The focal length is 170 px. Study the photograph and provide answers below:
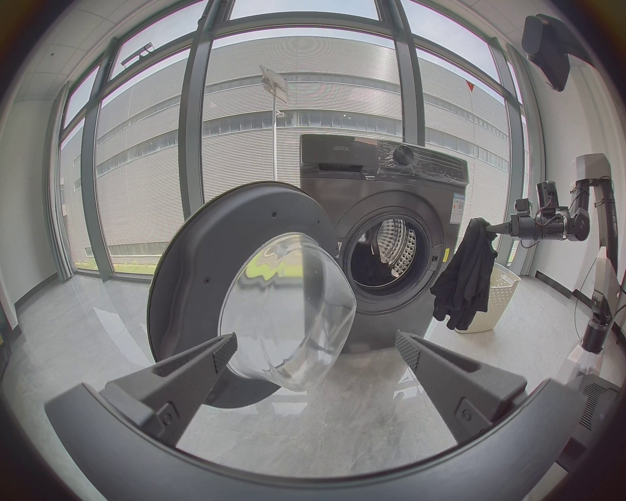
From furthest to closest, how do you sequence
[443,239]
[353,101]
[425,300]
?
1. [353,101]
2. [425,300]
3. [443,239]

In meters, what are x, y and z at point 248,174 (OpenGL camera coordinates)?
(-0.405, 0.480, -0.978)

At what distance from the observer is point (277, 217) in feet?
0.78

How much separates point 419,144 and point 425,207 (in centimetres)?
72.8

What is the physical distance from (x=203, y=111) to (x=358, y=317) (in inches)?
60.62

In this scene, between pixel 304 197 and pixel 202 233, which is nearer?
pixel 202 233

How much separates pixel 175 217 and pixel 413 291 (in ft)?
4.82

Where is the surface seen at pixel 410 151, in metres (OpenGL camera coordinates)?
(0.283, 0.288, -0.405)

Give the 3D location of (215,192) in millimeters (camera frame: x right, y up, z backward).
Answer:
(-647, 387, -1003)

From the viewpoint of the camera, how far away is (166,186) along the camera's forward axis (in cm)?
91.5

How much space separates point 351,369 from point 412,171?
0.77 m

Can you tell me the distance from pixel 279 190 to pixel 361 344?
2.267ft

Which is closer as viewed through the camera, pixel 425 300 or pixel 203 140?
pixel 425 300

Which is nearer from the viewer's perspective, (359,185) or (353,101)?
(359,185)

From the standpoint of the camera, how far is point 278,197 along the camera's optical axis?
230 millimetres

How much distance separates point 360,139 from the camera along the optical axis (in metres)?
0.40

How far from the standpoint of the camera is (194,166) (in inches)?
34.92

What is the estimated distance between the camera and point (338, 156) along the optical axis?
0.40 meters

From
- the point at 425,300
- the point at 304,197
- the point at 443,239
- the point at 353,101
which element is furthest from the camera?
the point at 353,101

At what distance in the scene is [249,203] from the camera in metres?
0.20

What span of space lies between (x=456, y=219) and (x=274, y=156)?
3.248ft

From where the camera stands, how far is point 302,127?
0.91 m

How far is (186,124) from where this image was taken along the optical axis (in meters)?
0.73
